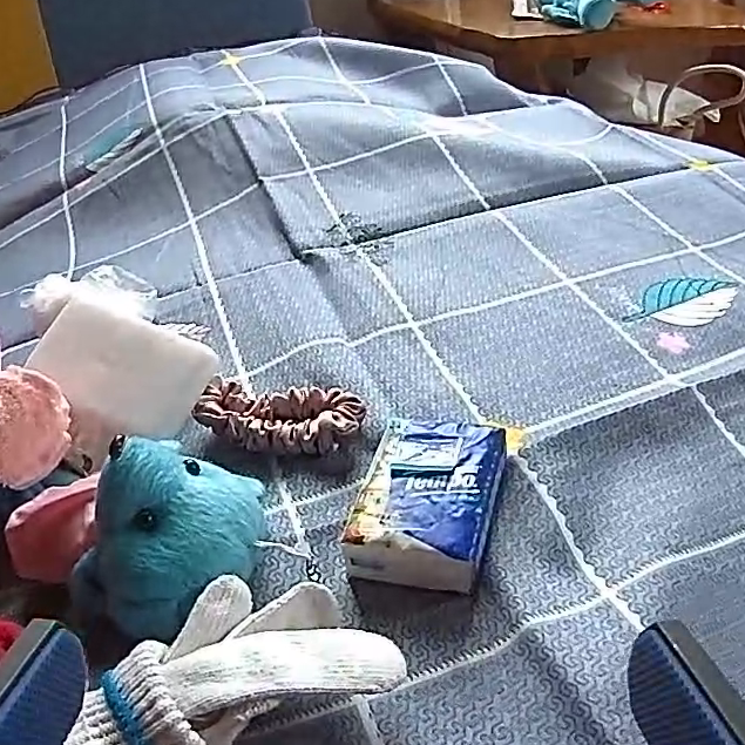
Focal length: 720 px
In a mirror-image copy of this photo, is the tissue pack to the left or right of the glove?
1) right
2) left
Answer: 2)
Suppose the left side of the image were blacked out. Would the glove be hidden?
1) no
2) yes
Answer: 2)
Would pushing the tissue pack to the right, as seen from the camera, move it toward the hair scrunchie?
1) no
2) yes
Answer: 1)
